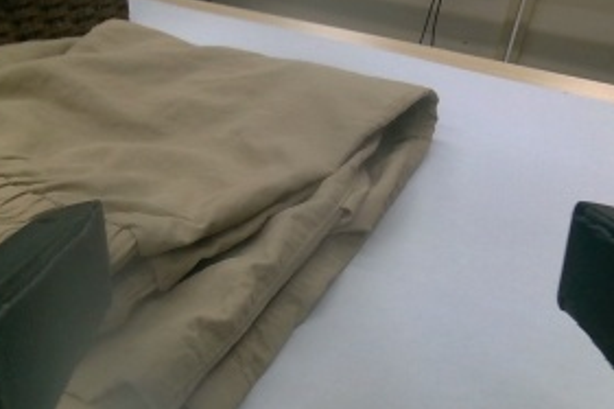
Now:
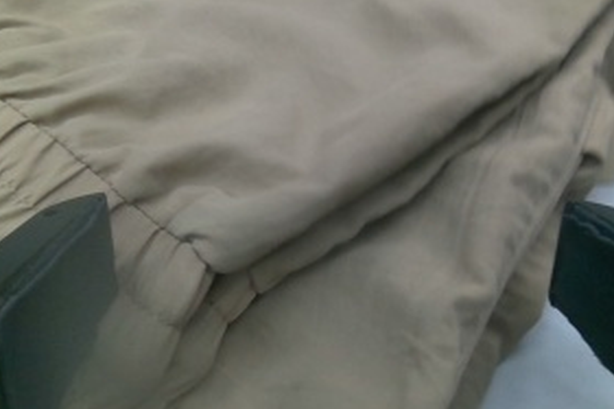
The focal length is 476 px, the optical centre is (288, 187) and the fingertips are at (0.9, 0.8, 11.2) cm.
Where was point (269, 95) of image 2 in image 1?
[176, 189]
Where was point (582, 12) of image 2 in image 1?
[344, 148]
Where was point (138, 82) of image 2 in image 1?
[95, 181]
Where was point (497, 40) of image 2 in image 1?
[302, 161]
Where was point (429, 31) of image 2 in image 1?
[270, 157]
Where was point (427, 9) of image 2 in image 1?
[270, 146]
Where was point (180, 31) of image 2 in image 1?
[123, 161]
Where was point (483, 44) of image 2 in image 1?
[295, 163]
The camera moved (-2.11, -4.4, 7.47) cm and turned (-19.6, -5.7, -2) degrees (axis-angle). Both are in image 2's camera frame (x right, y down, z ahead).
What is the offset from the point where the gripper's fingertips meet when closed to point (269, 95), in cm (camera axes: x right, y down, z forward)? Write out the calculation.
Match in image 1: (176, 189)
Lens distortion: small
With the camera's turn undone = (176, 189) rotated by (19.6, 5.7, 2) degrees = (223, 18)
Parallax in y = 18 - 95 = -77 px
Pixels from centre = 18 - 187 = -169 px
Depth = (focal length * move down - pixels from centre * move ahead) / parallax = (476 * (-4.4) - (-169) * 7.47) / (-77) = (-2094.4 - (-1262.43)) / (-77) = -831.97 / (-77) = 10.8 cm
Right of the camera = (x - centre x) * depth / focal length = (269 - 288) * 10.8 / 476 = -0.4 cm
Down from the camera = (y - centre y) * depth / focal length = (95 - 187) * 10.8 / 476 = -2.1 cm
From the fingertips = (right, down, depth) - fingertips = (-0.4, -2.1, 10.8) - (0.9, 0.8, 11.2) = (-1.3, -2.9, -0.4) cm
If I closed now, would that point be between the fingertips? no
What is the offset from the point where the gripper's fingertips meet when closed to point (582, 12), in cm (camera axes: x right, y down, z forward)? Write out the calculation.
Match in image 1: (344, 148)
Lens distortion: small
With the camera's turn undone = (344, 148) rotated by (19.6, 5.7, 2) degrees = (405, -27)
Parallax in x = 405 - 582 = -177 px
Pixels from centre = 405 - 288 = 117 px
Depth = (focal length * move right - pixels from centre * move ahead) / parallax = (476 * (-2.11) - 117 * 7.47) / (-177) = (-1004.36 - 873.99) / (-177) = -1878.35 / (-177) = 10.6 cm
Right of the camera = (x - centre x) * depth / focal length = (582 - 288) * 10.6 / 476 = 6.5 cm
Down from the camera = (y - centre y) * depth / focal length = (12 - 187) * 10.6 / 476 = -3.9 cm
From the fingertips = (right, down, depth) - fingertips = (6.5, -3.9, 10.6) - (0.9, 0.8, 11.2) = (5.6, -4.7, -0.6) cm
If I closed now, would that point be between the fingertips? no
